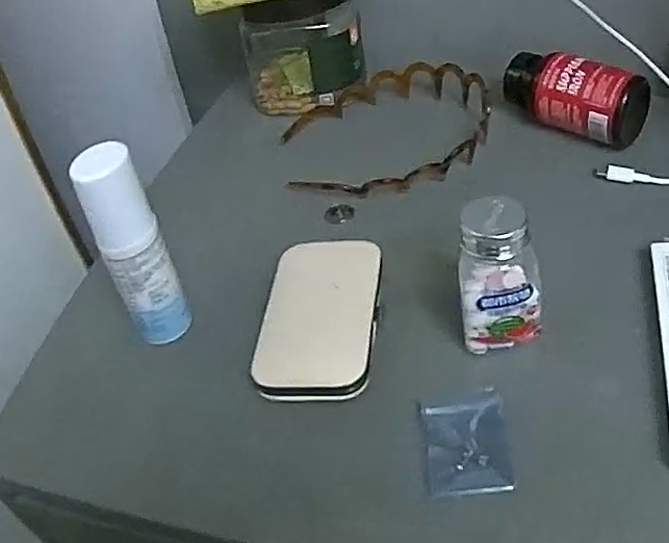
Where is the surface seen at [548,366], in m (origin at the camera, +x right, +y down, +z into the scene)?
(0.112, 0.049, 0.392)

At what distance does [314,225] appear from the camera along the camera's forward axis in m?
0.51

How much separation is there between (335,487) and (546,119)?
1.019 feet

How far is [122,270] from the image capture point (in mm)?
422

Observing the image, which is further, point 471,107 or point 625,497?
point 471,107

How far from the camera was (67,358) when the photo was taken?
0.46 meters

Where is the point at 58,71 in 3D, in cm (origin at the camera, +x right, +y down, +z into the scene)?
(-24.6, -18.0, 63.8)

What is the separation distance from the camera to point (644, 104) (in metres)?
0.52

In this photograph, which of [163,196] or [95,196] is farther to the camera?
[163,196]

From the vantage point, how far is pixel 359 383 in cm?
40.2

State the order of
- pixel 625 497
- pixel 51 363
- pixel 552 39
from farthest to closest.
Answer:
pixel 552 39 > pixel 51 363 > pixel 625 497

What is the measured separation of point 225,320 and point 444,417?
0.15 m

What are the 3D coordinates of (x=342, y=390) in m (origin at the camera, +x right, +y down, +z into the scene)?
(0.004, 0.062, 0.400)

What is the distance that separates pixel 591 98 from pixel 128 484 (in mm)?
380

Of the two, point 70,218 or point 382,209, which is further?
point 70,218

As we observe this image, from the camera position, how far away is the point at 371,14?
24.87 inches

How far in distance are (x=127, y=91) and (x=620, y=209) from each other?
46.4 centimetres

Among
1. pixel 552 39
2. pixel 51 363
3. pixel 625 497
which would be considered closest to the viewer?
pixel 625 497

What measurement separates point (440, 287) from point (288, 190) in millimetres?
146

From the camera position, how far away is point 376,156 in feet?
1.81

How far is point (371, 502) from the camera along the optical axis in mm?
355

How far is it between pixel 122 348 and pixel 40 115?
0.945 ft

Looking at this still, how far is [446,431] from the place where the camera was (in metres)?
0.38
